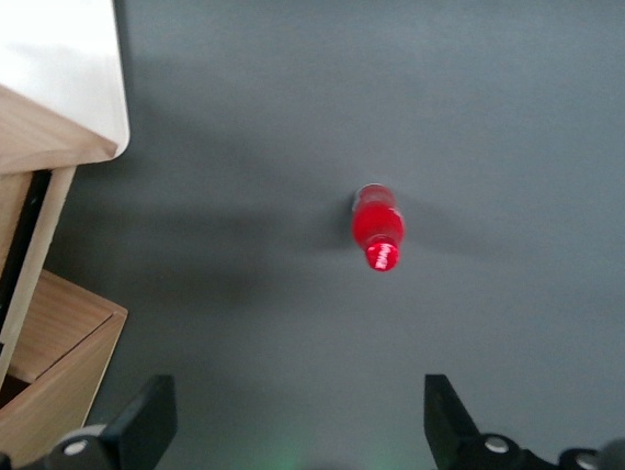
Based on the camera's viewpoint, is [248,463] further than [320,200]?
Yes

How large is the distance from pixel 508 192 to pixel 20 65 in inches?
24.03

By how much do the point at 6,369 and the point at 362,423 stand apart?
0.457 meters

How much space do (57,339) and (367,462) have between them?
475 millimetres

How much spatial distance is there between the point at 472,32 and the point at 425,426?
44.5 centimetres

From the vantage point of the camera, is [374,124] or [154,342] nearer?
[374,124]

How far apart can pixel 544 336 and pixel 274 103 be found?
468 millimetres

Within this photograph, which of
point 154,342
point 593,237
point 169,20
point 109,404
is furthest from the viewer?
point 109,404

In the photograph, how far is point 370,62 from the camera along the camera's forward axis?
0.479 m

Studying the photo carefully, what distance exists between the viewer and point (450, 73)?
0.475 m

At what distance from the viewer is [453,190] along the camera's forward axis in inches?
20.25

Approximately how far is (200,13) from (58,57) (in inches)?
7.15

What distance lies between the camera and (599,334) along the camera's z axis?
1.819 feet

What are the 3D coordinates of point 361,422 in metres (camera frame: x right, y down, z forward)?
(0.073, 0.281, 0.628)

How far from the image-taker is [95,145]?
352 millimetres

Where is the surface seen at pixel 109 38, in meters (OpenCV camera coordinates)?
(-0.237, -0.228, 0.495)

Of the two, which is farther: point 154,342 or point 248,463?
point 248,463

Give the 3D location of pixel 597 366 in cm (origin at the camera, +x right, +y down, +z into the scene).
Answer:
(39.3, 18.1, 56.9)

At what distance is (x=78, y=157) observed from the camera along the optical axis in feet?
1.089

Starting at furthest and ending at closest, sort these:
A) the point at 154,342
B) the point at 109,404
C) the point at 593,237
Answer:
1. the point at 109,404
2. the point at 154,342
3. the point at 593,237

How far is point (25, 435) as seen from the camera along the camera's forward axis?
1.458ft

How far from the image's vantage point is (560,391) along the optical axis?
1.920 ft

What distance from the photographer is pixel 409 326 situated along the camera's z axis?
574 mm
